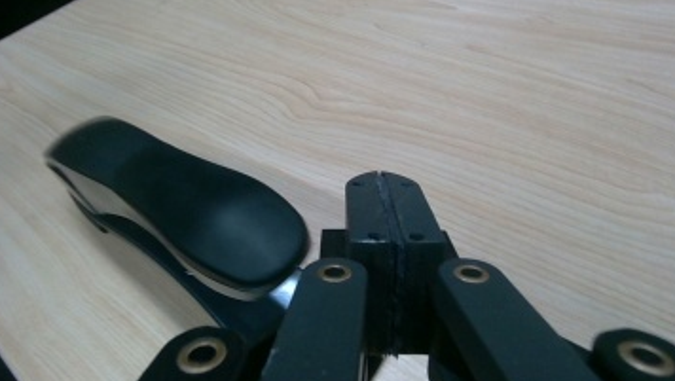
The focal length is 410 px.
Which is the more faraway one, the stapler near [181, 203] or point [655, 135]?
Point [655, 135]
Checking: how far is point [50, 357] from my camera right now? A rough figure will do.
Around 22 cm
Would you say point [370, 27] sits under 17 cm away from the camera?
No
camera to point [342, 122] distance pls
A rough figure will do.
Around 30 cm
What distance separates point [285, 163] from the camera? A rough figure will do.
Around 28 cm
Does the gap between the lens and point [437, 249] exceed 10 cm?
No
